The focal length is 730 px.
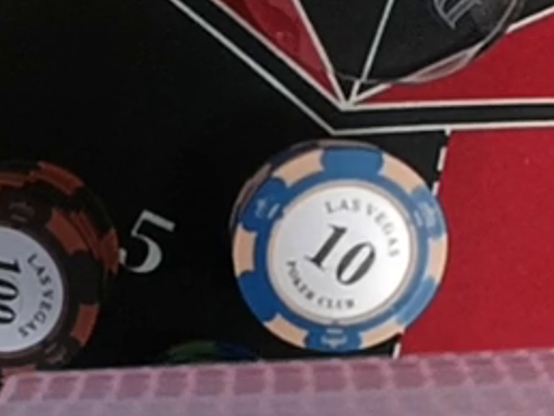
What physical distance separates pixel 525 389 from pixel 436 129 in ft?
0.305

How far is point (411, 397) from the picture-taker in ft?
0.202

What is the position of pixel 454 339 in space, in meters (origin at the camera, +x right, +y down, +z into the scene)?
(0.041, 0.030, 0.162)

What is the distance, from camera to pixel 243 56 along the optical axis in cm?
14.0

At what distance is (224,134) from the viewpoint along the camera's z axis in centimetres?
14.4

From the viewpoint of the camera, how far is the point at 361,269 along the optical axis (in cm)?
13.3

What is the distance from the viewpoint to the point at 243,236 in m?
0.129

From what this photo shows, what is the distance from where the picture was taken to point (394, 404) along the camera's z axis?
6.0 cm

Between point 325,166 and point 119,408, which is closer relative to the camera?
point 119,408

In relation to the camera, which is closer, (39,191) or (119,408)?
(119,408)

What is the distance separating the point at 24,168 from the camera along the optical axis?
5.36 inches

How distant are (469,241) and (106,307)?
80 millimetres

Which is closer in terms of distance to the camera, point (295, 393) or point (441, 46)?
point (295, 393)

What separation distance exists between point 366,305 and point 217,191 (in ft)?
0.125

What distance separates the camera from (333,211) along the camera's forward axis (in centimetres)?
12.9

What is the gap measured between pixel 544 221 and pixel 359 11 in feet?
0.208

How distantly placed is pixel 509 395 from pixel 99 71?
105 millimetres

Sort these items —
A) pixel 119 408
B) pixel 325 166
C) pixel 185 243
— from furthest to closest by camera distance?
1. pixel 185 243
2. pixel 325 166
3. pixel 119 408

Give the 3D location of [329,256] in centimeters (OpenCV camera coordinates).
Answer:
(1.0, 0.9, 13.1)

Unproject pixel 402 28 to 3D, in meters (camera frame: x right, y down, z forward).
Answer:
(0.024, -0.035, 0.137)

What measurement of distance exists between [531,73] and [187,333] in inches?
3.65

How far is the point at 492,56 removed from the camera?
145 millimetres

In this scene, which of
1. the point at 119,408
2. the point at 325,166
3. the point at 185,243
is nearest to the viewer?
the point at 119,408
